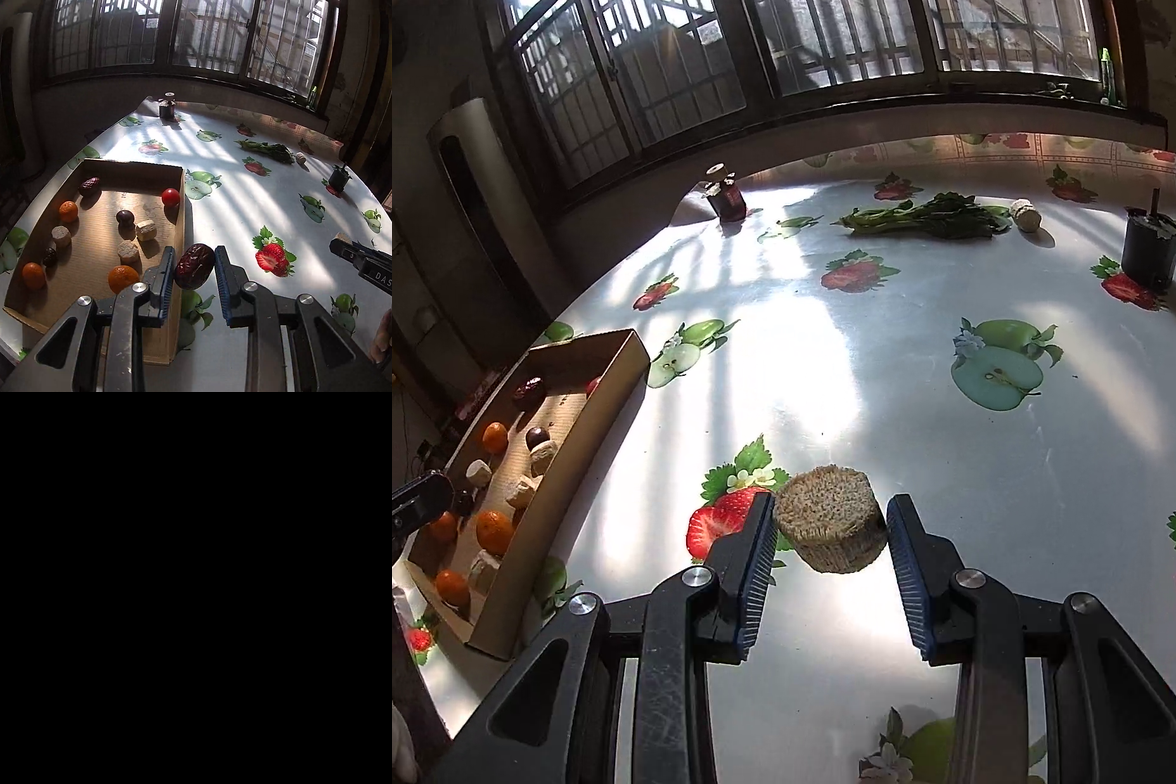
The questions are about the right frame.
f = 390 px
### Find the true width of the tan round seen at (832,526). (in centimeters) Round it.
~3 cm

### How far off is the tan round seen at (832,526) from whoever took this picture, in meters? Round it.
~0.10 m

